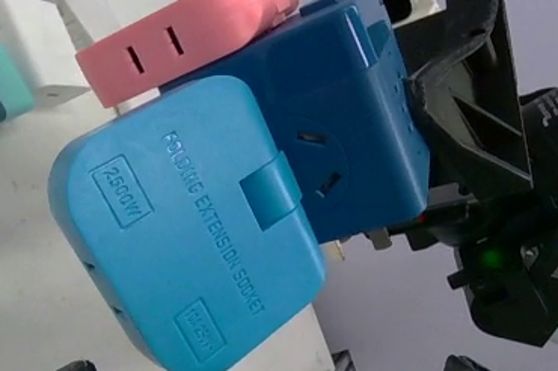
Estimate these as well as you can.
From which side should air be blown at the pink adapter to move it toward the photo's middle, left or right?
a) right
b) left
b

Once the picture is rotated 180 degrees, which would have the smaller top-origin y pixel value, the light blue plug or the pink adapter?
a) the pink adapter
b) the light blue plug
b

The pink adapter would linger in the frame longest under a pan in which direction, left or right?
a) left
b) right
a

